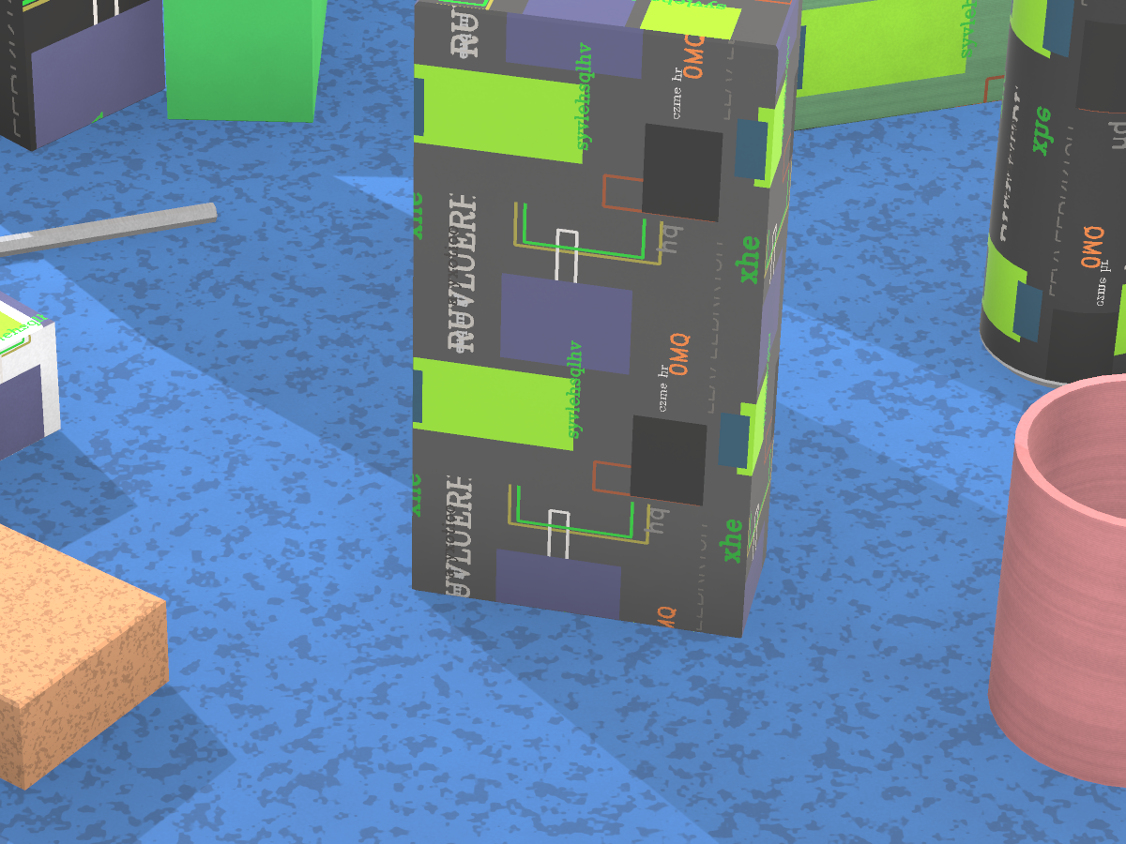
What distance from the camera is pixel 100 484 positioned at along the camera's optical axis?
1051 millimetres

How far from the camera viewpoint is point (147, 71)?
4.006 ft

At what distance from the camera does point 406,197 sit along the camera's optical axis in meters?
1.180

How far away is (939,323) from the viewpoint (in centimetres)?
112.9

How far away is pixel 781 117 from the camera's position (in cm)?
92.9

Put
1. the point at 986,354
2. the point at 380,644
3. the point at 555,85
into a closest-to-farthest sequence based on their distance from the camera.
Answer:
1. the point at 555,85
2. the point at 380,644
3. the point at 986,354

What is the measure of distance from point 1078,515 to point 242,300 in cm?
30.5

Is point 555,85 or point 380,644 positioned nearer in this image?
point 555,85

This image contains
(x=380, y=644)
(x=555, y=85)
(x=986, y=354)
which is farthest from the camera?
(x=986, y=354)

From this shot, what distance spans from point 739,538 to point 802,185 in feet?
0.766

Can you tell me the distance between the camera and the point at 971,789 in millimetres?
953

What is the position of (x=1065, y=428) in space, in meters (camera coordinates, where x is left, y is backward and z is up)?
(-0.124, -0.967, -0.002)

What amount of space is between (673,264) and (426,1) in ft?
0.287

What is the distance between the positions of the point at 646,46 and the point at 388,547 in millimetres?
181

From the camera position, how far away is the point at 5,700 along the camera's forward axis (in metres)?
0.931

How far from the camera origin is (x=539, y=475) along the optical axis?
3.235ft

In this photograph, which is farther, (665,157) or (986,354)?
(986,354)

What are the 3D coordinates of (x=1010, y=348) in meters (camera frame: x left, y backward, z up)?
(-0.125, -1.099, 0.021)

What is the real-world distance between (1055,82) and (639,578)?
179mm

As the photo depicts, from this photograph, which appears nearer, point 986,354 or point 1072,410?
point 1072,410

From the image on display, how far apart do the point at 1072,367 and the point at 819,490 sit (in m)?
0.087

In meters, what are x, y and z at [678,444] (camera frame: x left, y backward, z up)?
(-0.029, -0.972, -0.005)

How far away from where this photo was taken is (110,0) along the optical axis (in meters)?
1.196
